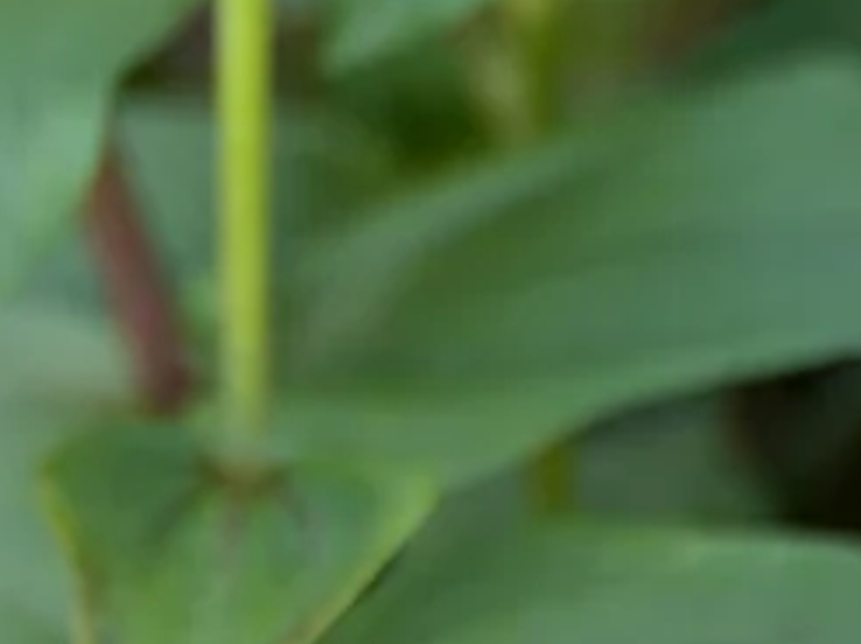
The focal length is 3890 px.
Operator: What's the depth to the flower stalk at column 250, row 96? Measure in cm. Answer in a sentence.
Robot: The distance between the lens and the flower stalk at column 250, row 96 is 42.4 cm.
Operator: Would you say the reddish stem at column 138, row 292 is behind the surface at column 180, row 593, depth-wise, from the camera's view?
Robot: yep
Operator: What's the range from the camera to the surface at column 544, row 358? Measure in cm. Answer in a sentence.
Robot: The z-distance from the camera to the surface at column 544, row 358 is 46.7 cm.
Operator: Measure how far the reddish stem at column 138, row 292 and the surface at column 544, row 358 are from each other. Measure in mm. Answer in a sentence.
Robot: As the crow flies, the reddish stem at column 138, row 292 to the surface at column 544, row 358 is 50 mm.
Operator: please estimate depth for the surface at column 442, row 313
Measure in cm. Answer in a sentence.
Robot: The surface at column 442, row 313 appears at a camera distance of 48.2 cm.
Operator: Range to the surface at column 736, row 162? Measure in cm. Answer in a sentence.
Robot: The surface at column 736, row 162 lies at roughly 47.9 cm from the camera.
